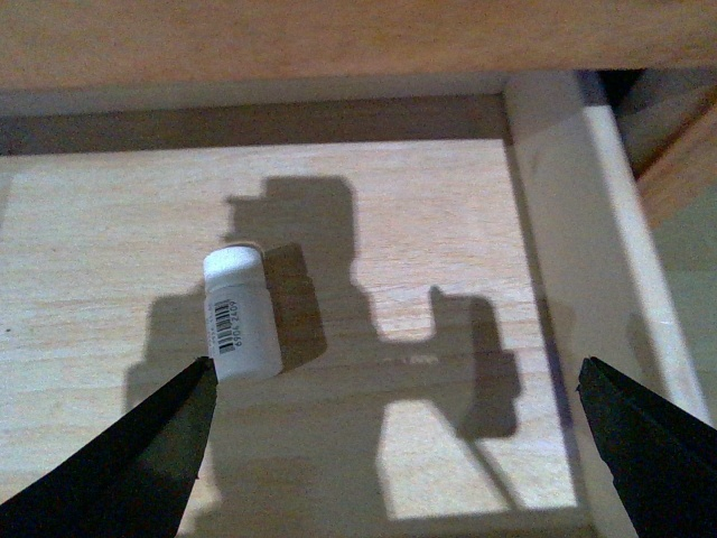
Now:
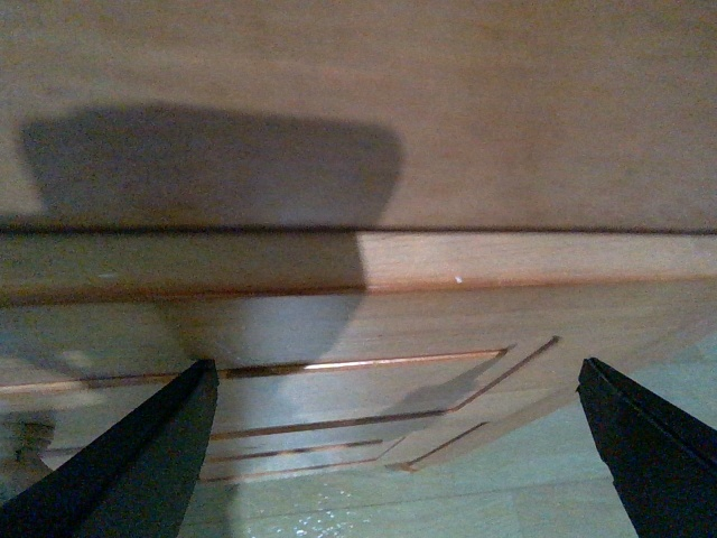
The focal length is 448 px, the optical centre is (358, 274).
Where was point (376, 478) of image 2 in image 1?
hidden
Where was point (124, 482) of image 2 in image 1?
on the gripper
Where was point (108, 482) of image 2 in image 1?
on the gripper
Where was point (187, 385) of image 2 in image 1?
on the gripper
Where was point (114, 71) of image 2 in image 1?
out of view
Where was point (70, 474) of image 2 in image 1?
on the gripper
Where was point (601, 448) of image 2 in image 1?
on the gripper
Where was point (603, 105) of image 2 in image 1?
out of view
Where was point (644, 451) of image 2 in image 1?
on the gripper
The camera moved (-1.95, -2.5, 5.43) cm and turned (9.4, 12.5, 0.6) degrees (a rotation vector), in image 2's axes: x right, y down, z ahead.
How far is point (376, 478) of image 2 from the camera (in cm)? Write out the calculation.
Same point in image 1: hidden, so can't triangulate
Depth by eye ≈ 42.8 cm
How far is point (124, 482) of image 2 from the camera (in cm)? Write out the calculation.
Same point in image 1: it moves with the camera, so can't triangulate
Depth by eye ≈ 6.7 cm
